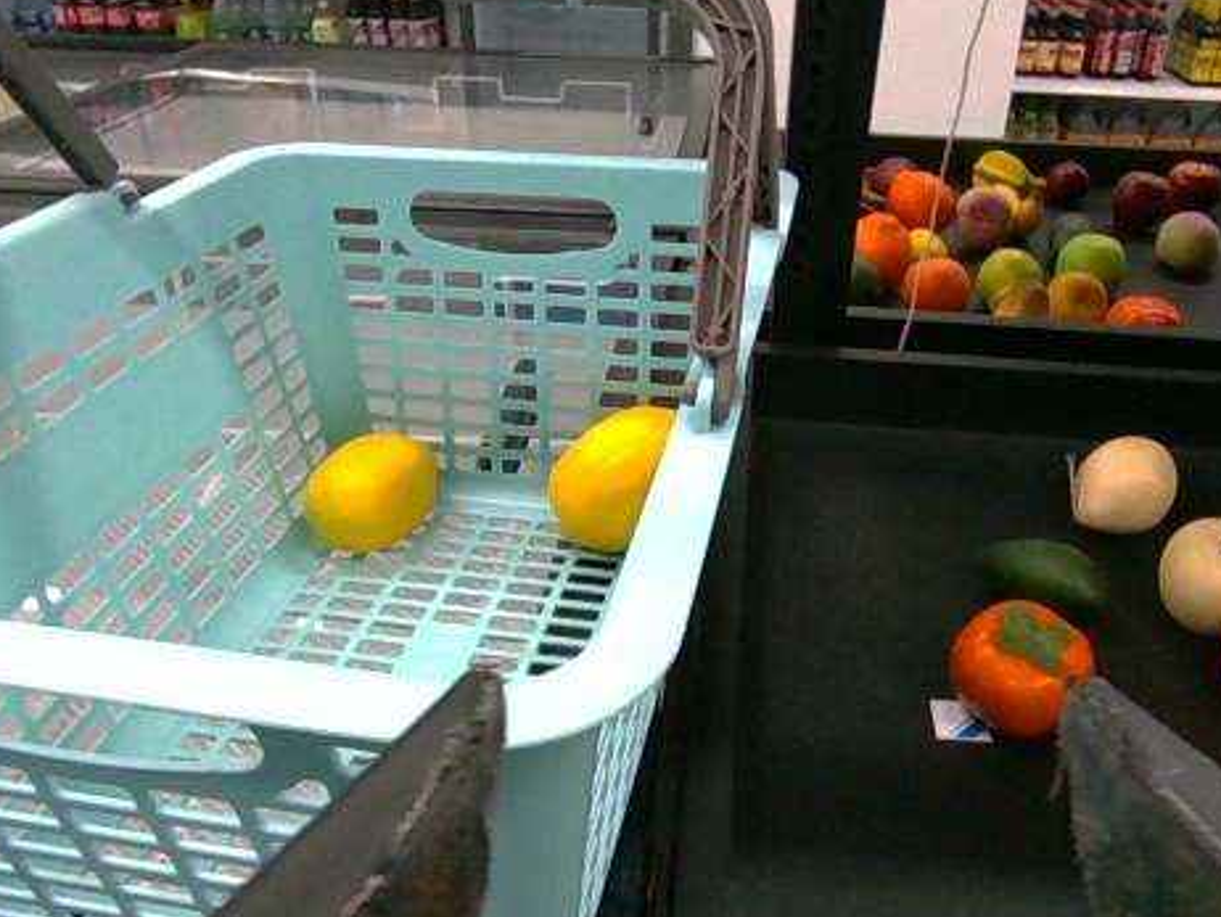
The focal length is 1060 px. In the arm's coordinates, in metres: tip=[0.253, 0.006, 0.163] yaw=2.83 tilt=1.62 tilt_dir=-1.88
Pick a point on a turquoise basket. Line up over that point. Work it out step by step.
Turquoise basket: pixel (114, 672)
Going straight down, the gripper lands: below the picture
Error right in the picture: about -0.116 m
Error up in the picture: about 0.080 m
Picture right, in the arm's axes = (cos(yaw), sin(yaw)) = (cos(2.83), sin(2.83)) = (-0.952, 0.307)
Picture up, in the arm's axes = (-sin(yaw), cos(yaw)) = (-0.307, -0.952)
Move = error right * picture right + error up * picture up = -0.116 * (-0.952, 0.307) + 0.080 * (-0.307, -0.952) = (0.086, -0.112) m
New position = tip + move = (0.253, 0.006) + (0.086, -0.112) = (0.339, -0.106) m
Length of the move = sqrt(0.086^2 + (-0.112)^2) = 0.141 m
Lined up to begin with (within 0.02 m)? 0.141 >= 0.02, so no
